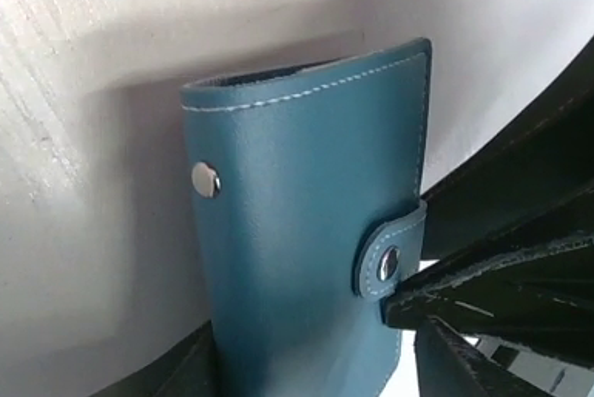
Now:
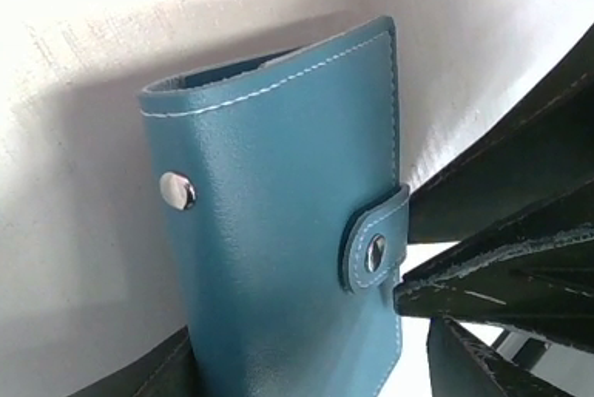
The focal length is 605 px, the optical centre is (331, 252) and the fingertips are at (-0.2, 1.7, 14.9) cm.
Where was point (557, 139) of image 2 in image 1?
[543, 161]
